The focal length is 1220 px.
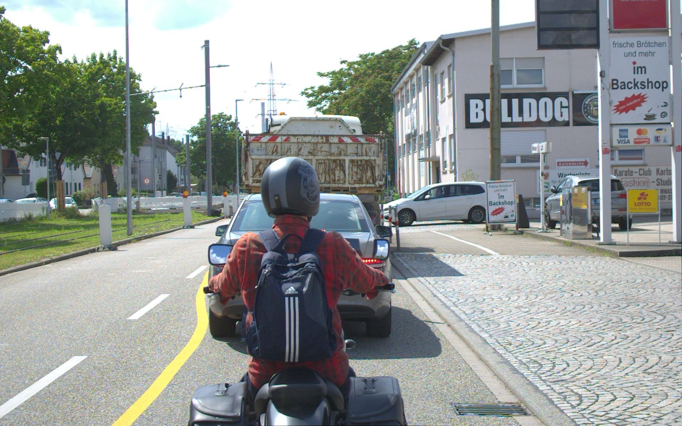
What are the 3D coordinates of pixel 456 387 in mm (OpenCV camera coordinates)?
(921, 1387, 9489)

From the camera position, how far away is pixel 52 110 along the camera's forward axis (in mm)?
71759

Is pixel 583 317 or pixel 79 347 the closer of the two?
pixel 79 347

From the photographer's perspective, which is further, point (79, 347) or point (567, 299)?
point (567, 299)

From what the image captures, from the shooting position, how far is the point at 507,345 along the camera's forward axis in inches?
459

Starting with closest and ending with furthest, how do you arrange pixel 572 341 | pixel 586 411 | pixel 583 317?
1. pixel 586 411
2. pixel 572 341
3. pixel 583 317

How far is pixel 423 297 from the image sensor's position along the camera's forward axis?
1704cm

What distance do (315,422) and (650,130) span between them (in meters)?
22.1

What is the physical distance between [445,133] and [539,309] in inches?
1776

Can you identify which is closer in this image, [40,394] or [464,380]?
[40,394]

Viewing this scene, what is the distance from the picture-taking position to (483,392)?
9.24m

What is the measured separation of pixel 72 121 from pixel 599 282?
60.6 m

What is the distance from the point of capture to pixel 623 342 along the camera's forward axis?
37.7 ft

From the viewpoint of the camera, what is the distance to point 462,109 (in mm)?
51468

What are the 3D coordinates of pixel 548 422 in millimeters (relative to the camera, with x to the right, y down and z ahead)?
(1392, 1405, 8059)

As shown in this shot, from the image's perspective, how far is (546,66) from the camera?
1955 inches

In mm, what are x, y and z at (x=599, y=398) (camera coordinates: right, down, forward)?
(1882, 1361, 8774)

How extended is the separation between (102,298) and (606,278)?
7.38 m

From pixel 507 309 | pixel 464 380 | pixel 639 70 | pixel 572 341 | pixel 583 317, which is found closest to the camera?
pixel 464 380

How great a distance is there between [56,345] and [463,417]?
5.15m

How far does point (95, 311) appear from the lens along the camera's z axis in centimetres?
1514

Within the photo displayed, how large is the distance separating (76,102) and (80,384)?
2530 inches

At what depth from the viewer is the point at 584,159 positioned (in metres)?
49.6
